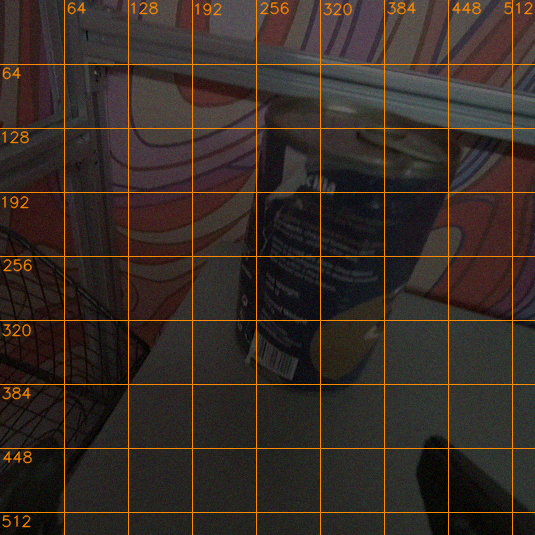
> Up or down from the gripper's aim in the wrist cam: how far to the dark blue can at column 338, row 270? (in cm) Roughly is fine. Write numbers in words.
up: two centimetres
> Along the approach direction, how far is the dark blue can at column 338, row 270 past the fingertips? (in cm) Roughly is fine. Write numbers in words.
five centimetres
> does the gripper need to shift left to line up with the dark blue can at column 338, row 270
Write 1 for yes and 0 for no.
0
